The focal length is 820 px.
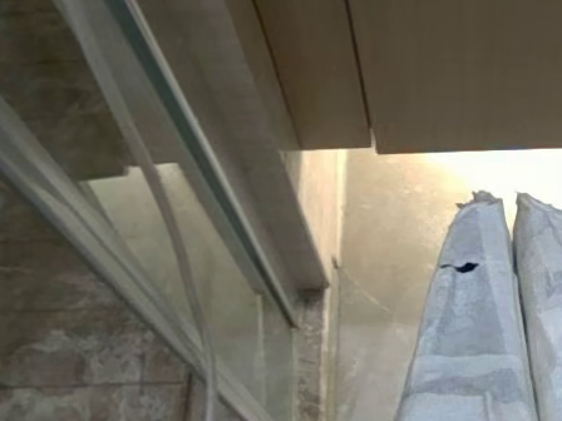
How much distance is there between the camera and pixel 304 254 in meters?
0.713

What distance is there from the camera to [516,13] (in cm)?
51.5

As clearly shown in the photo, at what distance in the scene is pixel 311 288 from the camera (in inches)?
30.14

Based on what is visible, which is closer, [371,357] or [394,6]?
[394,6]

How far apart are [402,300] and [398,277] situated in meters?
0.026

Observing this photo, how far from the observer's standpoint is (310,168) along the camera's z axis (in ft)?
2.297

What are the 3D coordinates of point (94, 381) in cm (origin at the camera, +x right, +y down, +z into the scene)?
(-16.8, 16.0, 77.6)

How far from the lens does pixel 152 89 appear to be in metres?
0.442

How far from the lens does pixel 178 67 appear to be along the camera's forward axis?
47.1 cm

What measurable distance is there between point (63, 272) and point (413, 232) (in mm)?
347

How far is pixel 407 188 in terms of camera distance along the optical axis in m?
0.867

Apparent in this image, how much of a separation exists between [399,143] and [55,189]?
0.372 meters

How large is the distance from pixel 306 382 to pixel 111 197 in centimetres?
40.2

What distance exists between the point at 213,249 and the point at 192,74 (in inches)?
4.60

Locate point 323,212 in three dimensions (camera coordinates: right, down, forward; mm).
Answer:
(40, 3, 745)

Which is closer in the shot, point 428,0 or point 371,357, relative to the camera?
point 428,0

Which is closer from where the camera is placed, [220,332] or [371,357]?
[220,332]

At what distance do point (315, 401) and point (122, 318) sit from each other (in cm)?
21.2

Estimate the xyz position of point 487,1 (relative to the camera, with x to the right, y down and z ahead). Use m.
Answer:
(0.132, -0.134, 0.508)

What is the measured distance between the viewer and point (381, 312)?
79.7cm

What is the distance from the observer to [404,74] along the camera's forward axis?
57.5cm
